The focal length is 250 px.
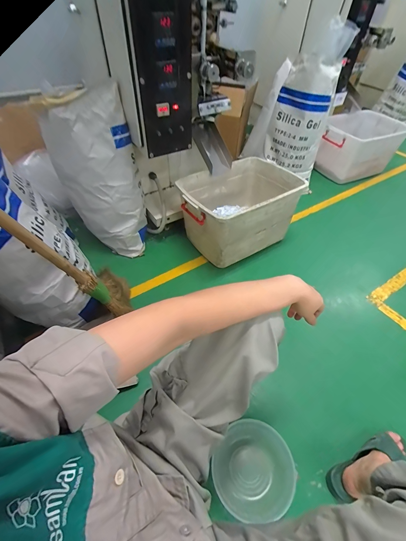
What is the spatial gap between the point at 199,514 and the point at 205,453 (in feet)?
0.279

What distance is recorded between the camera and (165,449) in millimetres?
404

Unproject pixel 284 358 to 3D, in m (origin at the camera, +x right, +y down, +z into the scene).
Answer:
(0.317, 0.342, 0.984)

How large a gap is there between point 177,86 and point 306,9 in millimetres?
1672

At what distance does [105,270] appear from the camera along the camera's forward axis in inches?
44.96

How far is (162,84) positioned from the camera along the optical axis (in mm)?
936

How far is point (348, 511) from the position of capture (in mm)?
347

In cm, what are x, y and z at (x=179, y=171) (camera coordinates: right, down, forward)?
(-13.6, -57.4, 146.3)

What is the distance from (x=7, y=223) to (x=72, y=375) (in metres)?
0.481

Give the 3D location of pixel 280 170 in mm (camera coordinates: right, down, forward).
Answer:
(397, -515, 1302)

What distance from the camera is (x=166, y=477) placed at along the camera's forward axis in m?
0.394

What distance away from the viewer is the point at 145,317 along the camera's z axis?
1.063 feet

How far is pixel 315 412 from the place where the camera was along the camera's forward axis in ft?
2.779

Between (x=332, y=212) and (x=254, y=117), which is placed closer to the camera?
(x=332, y=212)

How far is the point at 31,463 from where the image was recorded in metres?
0.215

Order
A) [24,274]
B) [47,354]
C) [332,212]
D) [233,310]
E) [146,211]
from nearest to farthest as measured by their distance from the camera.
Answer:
[47,354] → [233,310] → [24,274] → [146,211] → [332,212]

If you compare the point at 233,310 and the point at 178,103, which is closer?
the point at 233,310

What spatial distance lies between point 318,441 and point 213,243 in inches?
31.20

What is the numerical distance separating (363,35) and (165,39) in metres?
1.734

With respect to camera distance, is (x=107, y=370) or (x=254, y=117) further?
(x=254, y=117)

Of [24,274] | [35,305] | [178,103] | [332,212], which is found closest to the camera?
[24,274]

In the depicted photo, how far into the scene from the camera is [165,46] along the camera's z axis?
89.2 centimetres

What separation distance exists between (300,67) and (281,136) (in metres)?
0.355
